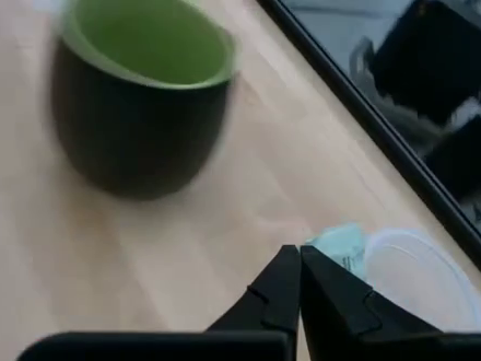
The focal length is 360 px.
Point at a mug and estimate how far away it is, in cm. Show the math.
Pixel: (171, 108)
Edges: (50, 99), (226, 99)
Apparent size = 226 − 50 = 176 px
Real size ≈ 8.5 cm
Depth = focal length × real size ÷ apparent size = 360 × 8.5 ÷ 176 = 17.4 cm
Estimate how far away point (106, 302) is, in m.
0.196
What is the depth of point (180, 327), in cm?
20.6
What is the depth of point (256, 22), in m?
0.434
